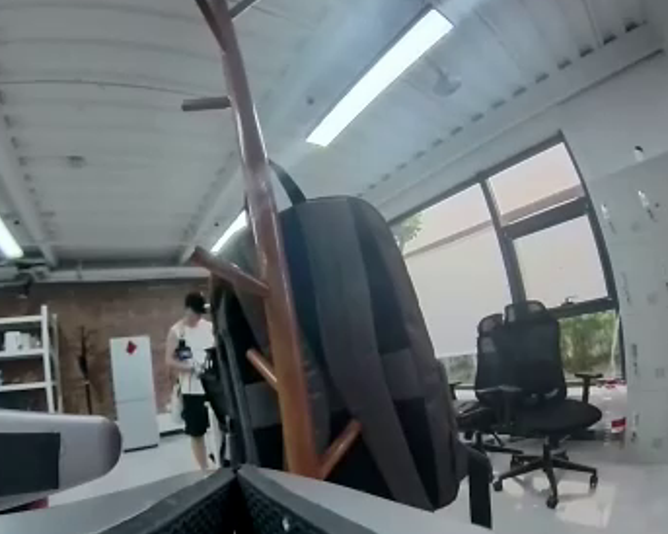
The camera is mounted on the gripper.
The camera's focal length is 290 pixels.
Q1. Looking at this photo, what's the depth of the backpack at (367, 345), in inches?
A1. 12.8

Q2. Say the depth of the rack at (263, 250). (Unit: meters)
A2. 0.311

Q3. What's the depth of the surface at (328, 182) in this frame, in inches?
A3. 138.3

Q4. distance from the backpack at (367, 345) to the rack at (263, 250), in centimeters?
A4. 15.3

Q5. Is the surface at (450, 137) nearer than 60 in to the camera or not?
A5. nope

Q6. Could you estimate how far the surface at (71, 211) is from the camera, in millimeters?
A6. 2371

